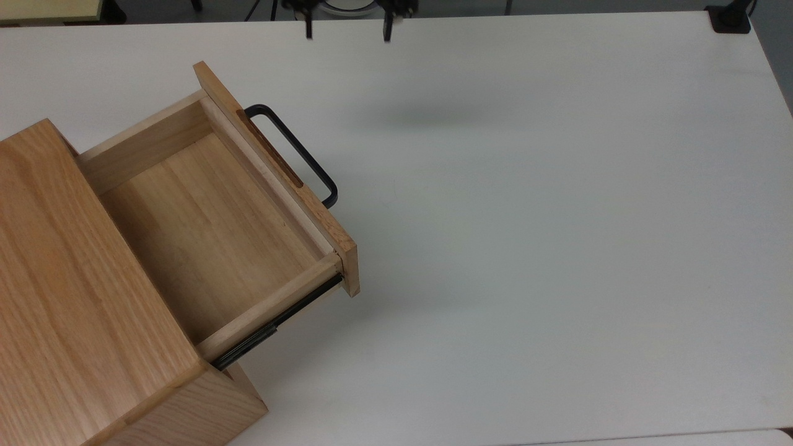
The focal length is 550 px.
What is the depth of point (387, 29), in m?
0.647
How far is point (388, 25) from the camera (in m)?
0.643
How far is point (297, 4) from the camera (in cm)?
61.2
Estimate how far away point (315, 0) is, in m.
0.598
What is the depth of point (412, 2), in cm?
61.5
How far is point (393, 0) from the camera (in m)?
0.629
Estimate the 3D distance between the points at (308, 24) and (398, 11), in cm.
10.4
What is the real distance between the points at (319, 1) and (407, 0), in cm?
9.8
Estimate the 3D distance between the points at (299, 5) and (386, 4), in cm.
9.6
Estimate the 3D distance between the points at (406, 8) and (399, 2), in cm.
1.2
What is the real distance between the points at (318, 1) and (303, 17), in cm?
3.6
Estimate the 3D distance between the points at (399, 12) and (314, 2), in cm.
9.8
